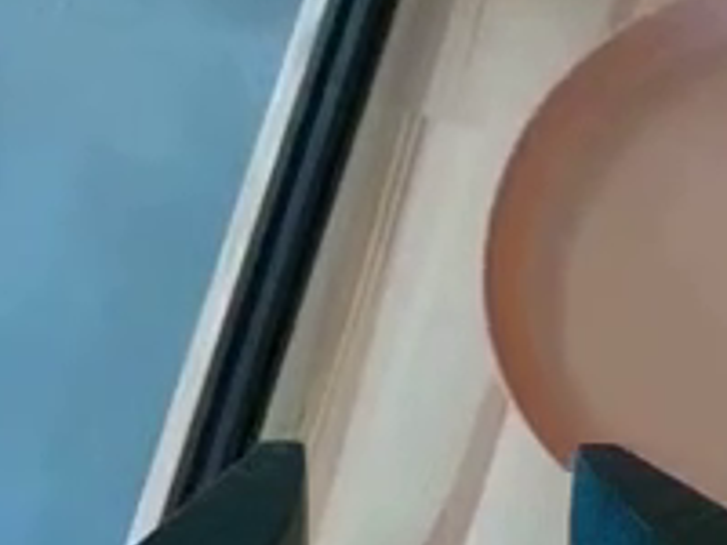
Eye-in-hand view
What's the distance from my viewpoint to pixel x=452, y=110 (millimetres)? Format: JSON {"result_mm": 450}
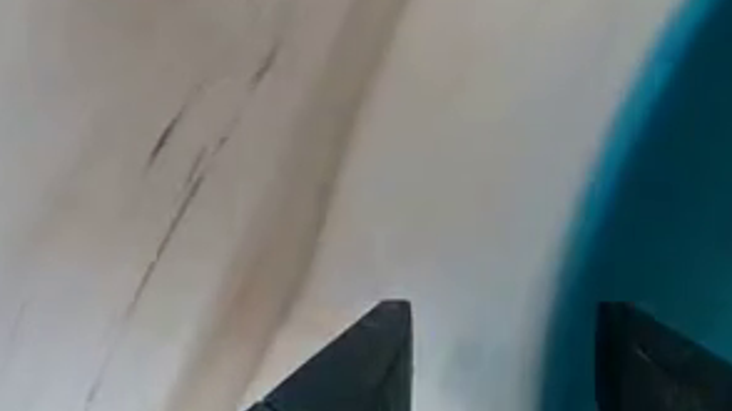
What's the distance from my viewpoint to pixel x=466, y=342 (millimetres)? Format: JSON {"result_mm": 127}
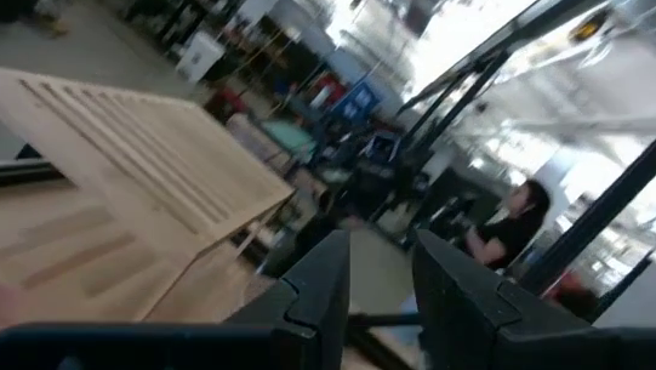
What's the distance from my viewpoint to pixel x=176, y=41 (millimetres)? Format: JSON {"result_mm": 5120}
